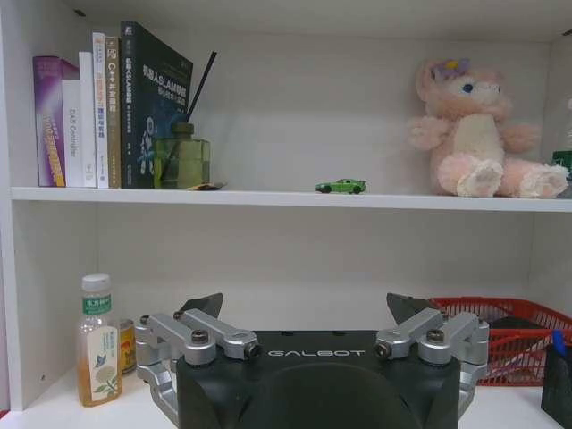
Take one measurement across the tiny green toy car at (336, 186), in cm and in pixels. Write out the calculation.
True size ~ 8.1 cm
Edge pixels: (315, 186), (365, 186)
Size in pixels = 365 - 315 = 50 px
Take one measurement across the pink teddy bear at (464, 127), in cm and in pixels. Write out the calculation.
True size ~ 24.5 cm
Edge pixels: (408, 127), (539, 129)
Size in pixels = sqrt((539 - 408)**2 + (129 - 127)**2) = 131 px
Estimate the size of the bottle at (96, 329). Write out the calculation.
True size ~ 20.6 cm
Edge pixels: (94, 274), (100, 403)
Size in pixels = sqrt((100 - 94)**2 + (403 - 274)**2) = 129 px
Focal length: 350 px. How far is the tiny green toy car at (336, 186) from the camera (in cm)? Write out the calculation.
Distance = focal length * true size / size in pixels = 350 * 8.1 / 50 = 56.7 cm
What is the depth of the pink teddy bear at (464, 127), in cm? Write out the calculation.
Distance = focal length * true size / size in pixels = 350 * 24.5 / 131 = 65.5 cm
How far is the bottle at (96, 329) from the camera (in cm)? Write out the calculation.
Distance = focal length * true size / size in pixels = 350 * 20.6 / 129 = 55.9 cm
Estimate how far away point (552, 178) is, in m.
0.56
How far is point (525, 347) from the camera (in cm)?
61.8
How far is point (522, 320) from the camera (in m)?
0.75
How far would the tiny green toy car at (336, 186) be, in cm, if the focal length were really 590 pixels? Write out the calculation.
Distance = focal length * true size / size in pixels = 590 * 8.1 / 50 = 95.6 cm
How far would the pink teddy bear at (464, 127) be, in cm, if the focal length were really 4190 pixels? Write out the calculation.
Distance = focal length * true size / size in pixels = 4190 * 24.5 / 131 = 783.6 cm
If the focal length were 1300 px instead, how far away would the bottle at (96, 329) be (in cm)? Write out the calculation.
Distance = focal length * true size / size in pixels = 1300 * 20.6 / 129 = 207.6 cm
